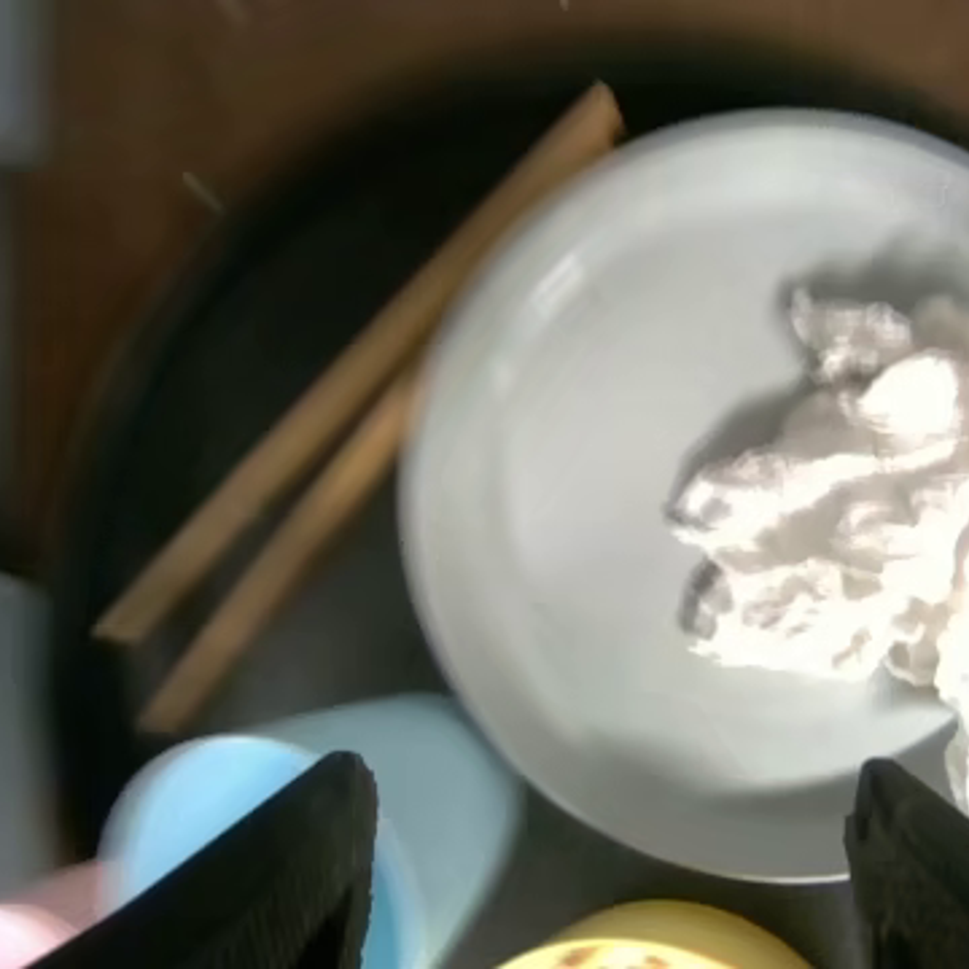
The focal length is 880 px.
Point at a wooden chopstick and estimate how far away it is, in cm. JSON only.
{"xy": [580, 138], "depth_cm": 27.5}
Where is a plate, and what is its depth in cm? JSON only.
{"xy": [617, 362], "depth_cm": 27.0}
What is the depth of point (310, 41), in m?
0.327
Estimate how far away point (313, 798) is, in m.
0.080
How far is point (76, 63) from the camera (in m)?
0.367
